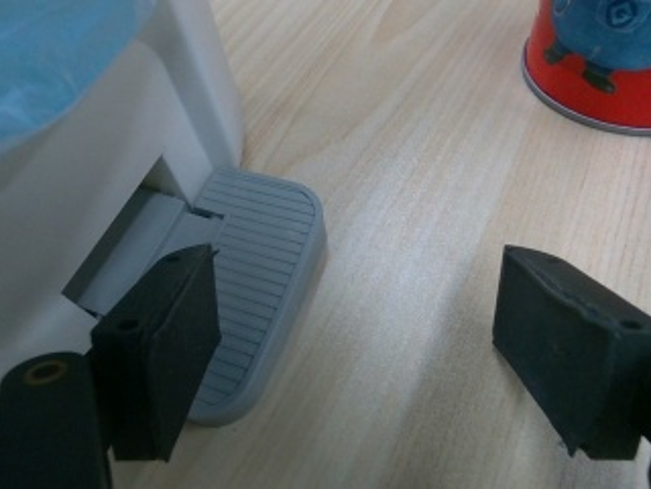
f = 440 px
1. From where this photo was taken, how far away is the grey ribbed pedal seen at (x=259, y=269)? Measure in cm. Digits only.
11.6
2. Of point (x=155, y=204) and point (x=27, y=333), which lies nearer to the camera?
point (x=27, y=333)
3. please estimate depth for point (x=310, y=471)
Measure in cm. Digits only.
9.8
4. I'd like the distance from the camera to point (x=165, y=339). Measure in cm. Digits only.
6.6
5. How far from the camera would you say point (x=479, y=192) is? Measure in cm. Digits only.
13.2
